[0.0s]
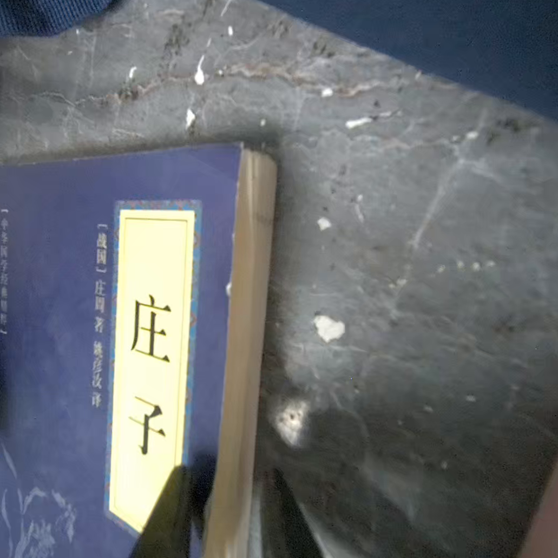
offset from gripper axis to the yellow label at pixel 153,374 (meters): 0.020 left, 0.016 up
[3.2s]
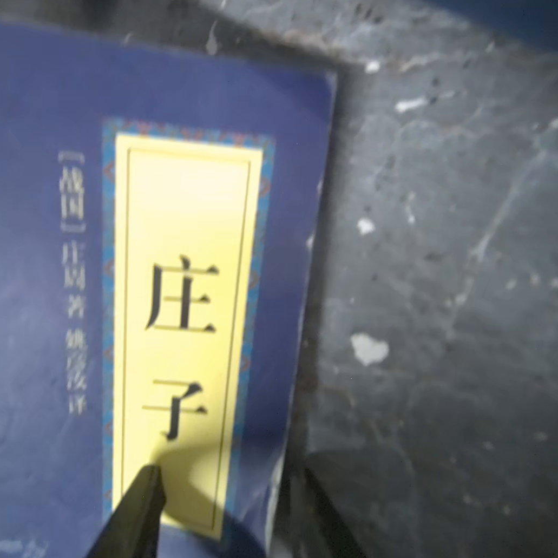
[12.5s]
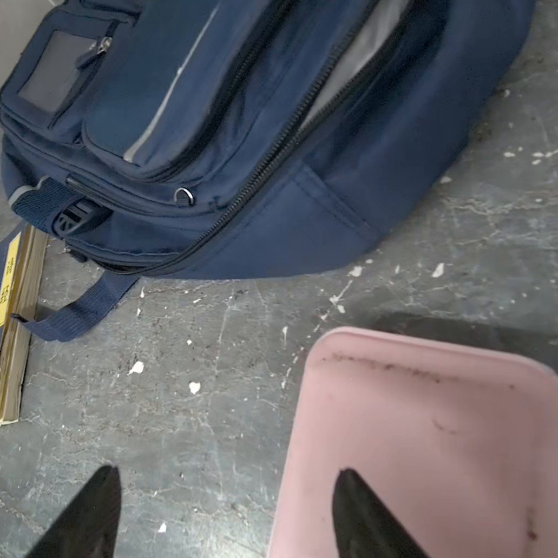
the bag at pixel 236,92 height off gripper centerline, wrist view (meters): 0.082 up
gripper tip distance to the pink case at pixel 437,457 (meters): 0.078
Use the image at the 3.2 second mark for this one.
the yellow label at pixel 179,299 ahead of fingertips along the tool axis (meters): 0.008
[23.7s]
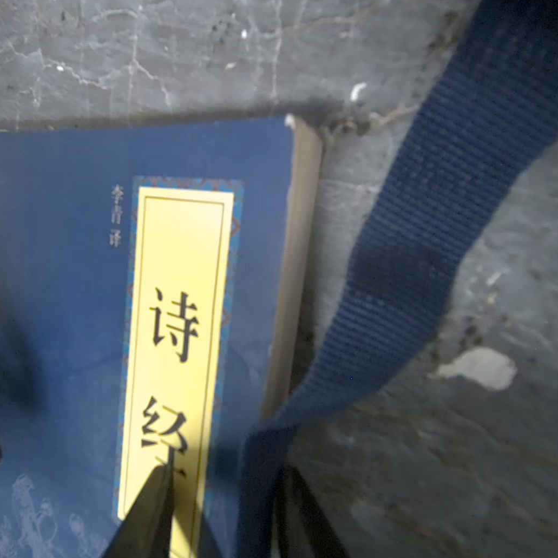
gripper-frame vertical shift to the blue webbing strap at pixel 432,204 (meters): 0.066 up
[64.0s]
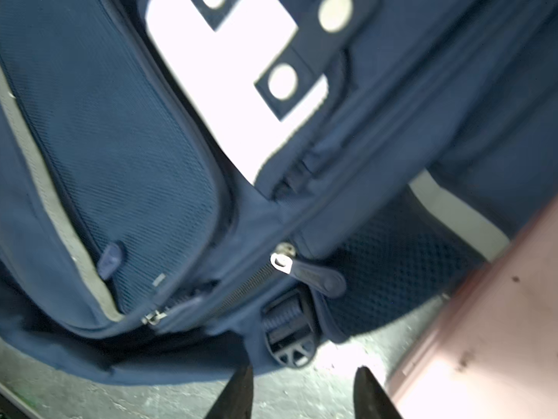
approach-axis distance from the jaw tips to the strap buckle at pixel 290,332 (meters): 0.034
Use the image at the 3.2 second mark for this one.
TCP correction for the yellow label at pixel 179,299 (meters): 0.010 left, 0.047 up
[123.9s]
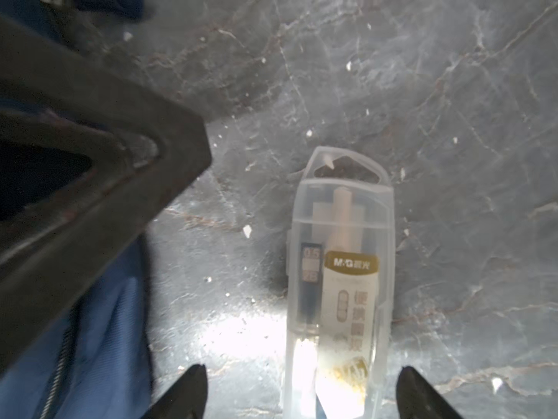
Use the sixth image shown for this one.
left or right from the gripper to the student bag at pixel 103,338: left
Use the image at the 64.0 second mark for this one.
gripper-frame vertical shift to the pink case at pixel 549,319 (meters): 0.003 up
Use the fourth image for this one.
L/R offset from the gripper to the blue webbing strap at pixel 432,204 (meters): 0.043 right
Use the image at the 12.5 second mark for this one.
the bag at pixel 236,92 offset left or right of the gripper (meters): 0.007 right
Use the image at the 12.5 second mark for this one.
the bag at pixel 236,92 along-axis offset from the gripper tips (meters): 0.136
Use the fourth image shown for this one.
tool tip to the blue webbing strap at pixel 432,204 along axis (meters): 0.011
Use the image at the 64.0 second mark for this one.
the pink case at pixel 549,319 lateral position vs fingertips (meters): 0.110 right
